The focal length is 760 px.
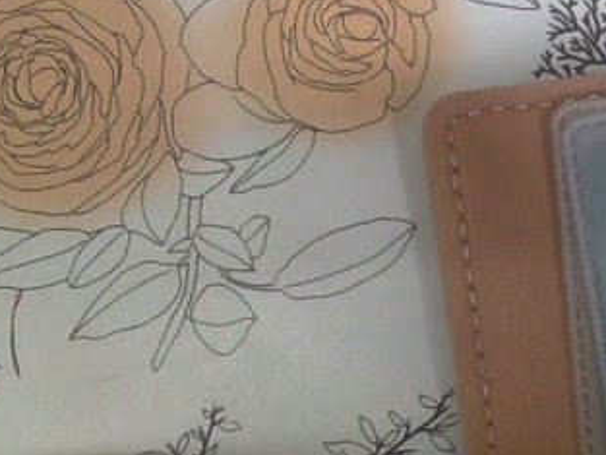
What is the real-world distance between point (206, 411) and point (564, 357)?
4.9 cm

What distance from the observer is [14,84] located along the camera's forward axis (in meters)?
0.113

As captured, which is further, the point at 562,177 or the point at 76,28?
the point at 76,28

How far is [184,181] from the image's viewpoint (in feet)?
0.355

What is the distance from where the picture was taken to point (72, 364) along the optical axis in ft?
0.359

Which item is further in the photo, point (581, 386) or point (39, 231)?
point (39, 231)

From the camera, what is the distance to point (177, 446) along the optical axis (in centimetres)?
10.6

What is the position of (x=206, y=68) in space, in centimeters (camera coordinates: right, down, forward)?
(-1.3, -2.2, 10.8)

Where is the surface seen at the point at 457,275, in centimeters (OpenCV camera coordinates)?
(2.0, 0.6, 9.7)

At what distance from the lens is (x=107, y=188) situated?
110 mm

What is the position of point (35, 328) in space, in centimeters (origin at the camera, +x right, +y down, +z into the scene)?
(-3.8, 1.4, 11.1)

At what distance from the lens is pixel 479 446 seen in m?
0.096

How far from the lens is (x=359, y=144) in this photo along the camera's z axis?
10.4 cm

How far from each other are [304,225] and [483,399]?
0.034 metres

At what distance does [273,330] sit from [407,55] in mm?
42

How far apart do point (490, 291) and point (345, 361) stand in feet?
0.074

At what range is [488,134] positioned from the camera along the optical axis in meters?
0.094

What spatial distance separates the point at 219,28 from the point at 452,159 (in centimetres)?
3.8

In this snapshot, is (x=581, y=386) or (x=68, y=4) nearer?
(x=581, y=386)

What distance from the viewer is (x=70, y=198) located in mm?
111

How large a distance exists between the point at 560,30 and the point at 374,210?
0.035 meters
